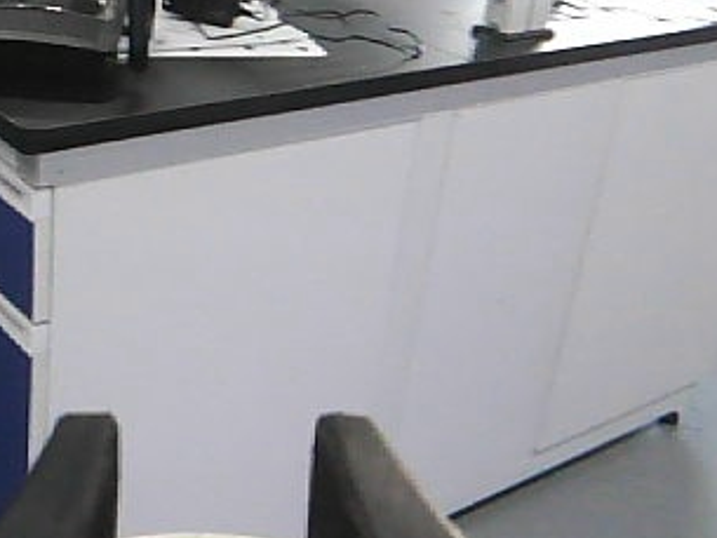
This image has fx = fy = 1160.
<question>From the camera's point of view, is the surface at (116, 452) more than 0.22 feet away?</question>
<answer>Yes</answer>
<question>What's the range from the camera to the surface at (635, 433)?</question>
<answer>That's 7.2 feet.</answer>
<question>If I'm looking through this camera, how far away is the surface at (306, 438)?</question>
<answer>5.0 feet.</answer>
